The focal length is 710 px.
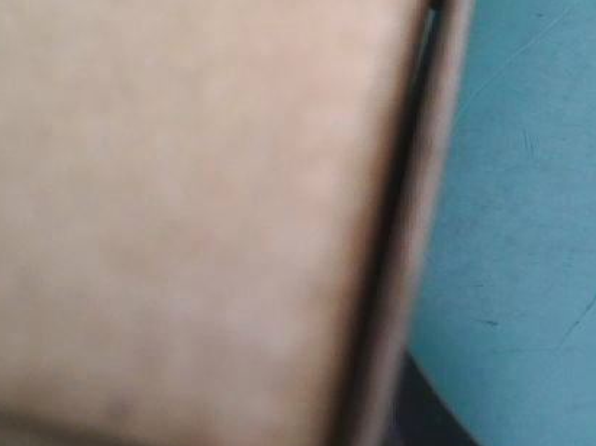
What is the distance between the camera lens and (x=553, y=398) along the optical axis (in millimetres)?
208

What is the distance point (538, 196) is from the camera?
23.2cm

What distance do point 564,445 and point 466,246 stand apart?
0.214 feet

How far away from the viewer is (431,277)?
23.1 cm

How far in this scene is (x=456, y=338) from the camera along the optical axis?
0.727 ft

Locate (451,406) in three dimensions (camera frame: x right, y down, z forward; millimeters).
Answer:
(46, 55, 215)

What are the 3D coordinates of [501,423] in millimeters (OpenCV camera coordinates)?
(59, 58, 209)

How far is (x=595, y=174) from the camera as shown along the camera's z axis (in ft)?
0.76

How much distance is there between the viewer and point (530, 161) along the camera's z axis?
23.8 centimetres

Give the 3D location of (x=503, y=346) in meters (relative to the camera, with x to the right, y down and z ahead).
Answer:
(0.062, 0.038, 0.217)

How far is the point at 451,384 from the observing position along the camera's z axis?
21.7cm

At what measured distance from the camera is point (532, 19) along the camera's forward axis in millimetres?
258

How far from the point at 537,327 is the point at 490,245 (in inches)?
1.17

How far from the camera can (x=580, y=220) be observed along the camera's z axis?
226 millimetres
